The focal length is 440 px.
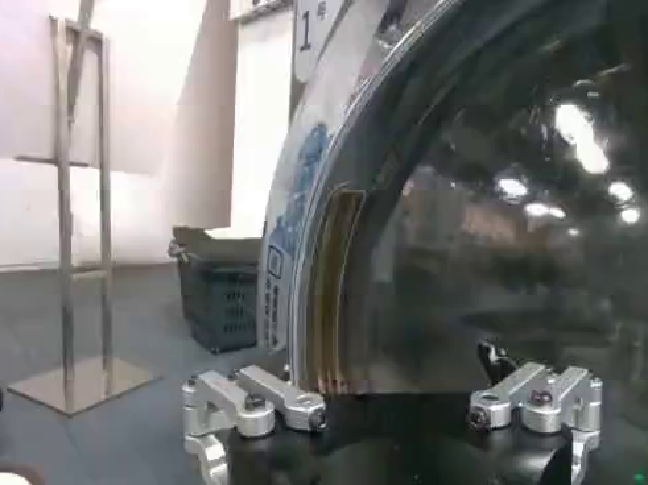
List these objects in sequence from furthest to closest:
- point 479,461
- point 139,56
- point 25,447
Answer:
point 139,56
point 25,447
point 479,461

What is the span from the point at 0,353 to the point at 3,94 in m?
0.888

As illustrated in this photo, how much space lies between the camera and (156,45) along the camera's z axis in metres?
1.415

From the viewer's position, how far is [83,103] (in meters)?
1.317

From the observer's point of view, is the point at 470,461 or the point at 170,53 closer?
the point at 470,461

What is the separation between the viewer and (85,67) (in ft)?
4.272

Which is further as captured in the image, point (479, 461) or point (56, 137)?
point (56, 137)

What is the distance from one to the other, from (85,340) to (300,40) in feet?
5.295

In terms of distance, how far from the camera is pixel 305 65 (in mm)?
407

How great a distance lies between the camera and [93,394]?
129.0cm

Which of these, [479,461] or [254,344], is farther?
[254,344]

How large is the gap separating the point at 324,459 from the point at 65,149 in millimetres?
1396

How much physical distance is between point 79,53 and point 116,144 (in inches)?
10.28

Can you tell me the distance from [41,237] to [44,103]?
1.725m

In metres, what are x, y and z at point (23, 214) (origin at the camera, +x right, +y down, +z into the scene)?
(-1.681, -0.158, 2.605)

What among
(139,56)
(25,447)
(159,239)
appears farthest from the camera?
(159,239)

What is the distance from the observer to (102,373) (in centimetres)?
141.6

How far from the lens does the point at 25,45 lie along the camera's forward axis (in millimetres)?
1186

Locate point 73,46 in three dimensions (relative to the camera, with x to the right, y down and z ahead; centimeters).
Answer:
(-68.2, -53.5, 126.5)

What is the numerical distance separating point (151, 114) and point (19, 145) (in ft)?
1.223

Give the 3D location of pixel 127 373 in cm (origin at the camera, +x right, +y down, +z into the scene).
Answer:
(-61.5, 41.3, 142.3)

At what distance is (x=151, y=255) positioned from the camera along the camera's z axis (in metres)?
3.007

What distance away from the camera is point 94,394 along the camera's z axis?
4.233 feet
